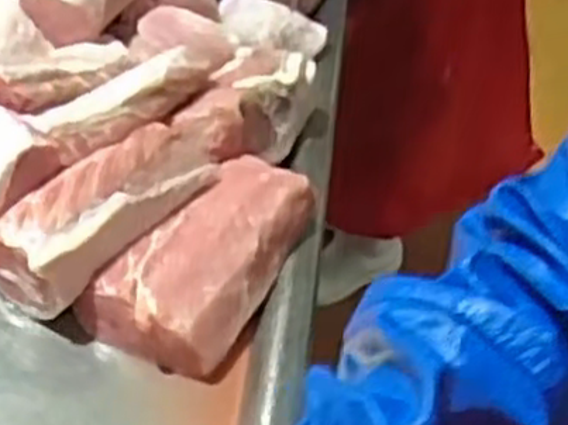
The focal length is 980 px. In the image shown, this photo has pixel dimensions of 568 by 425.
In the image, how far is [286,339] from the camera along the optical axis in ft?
2.441

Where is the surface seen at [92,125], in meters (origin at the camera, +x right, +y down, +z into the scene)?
(-0.163, -0.074, 0.829)

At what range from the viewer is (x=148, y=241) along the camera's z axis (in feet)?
2.538

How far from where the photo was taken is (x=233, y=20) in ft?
3.354

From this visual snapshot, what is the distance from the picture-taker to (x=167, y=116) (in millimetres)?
864

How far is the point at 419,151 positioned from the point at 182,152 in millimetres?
989

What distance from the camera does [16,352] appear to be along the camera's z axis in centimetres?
73.3

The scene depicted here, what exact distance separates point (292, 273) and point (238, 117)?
15.3 centimetres

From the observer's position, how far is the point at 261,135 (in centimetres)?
89.9

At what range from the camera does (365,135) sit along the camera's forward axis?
170.2 centimetres

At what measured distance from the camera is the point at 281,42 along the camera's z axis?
3.343 ft

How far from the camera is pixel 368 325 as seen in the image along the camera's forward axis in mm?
416

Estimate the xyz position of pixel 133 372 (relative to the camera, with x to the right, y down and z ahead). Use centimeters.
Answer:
(-11.5, 12.2, 73.6)

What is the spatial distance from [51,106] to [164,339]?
0.792 feet

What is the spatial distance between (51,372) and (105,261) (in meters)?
0.097

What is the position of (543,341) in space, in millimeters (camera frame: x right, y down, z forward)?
(92, 48, 381)

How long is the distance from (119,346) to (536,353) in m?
0.432
